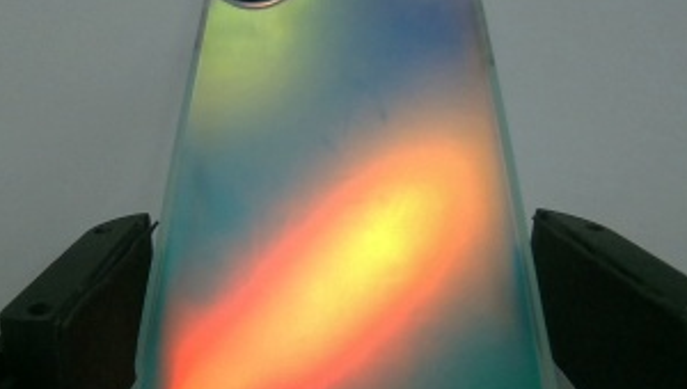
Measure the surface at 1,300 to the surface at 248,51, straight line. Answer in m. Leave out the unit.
0.079
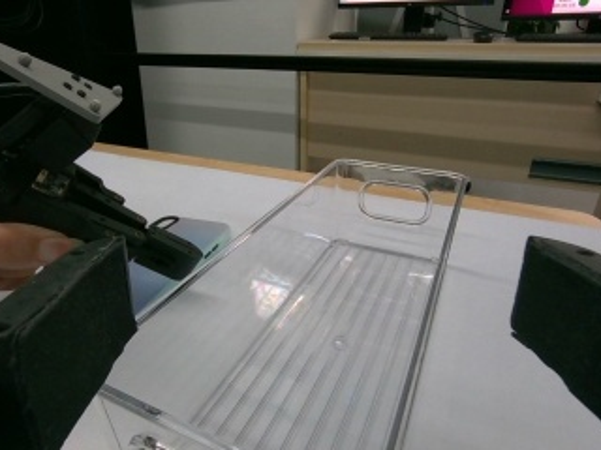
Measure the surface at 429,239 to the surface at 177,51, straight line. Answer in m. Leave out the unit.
1.594
